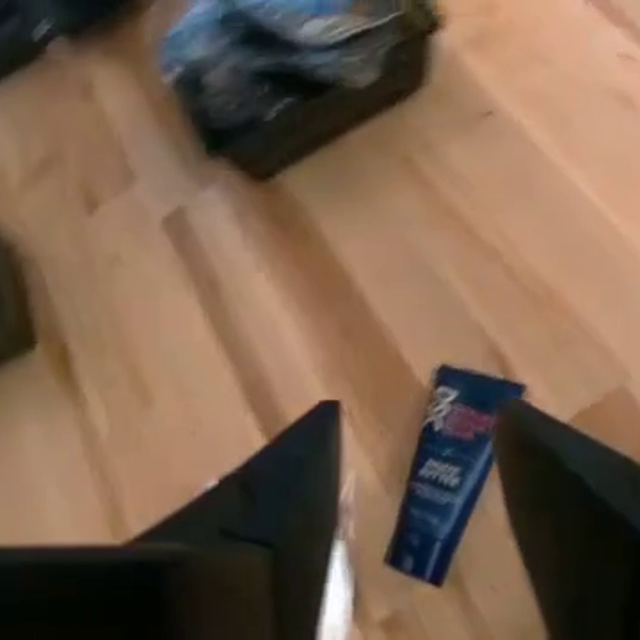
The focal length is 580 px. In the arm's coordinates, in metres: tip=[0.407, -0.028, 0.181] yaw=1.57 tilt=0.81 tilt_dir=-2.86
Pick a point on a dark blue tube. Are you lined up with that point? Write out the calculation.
Dark blue tube: at (448, 475)
Where the gripper would land if lowered vertically: (508, 509)
Error right in the picture ≈ -0.024 m
Error up in the picture ≈ 0.014 m
Picture right, in the arm's axes = (cos(yaw), sin(yaw)) = (cos(1.57), sin(1.57)) = (0.001, 1.000)
Picture up, in the arm's axes = (-sin(yaw), cos(yaw)) = (-1.000, 0.001)
Move = error right × picture right + error up × picture up = -0.024 × (0.001, 1.000) + 0.014 × (-1.000, 0.001) = (-0.014, -0.024) m
Target = tip + move = (0.407, -0.028) + (-0.014, -0.024) = (0.393, -0.052) m
Distance to move = √((-0.014)² + (-0.024)²) = 0.028 m
Lined up (within 0.02 m)? 0.028 ≥ 0.02, so no
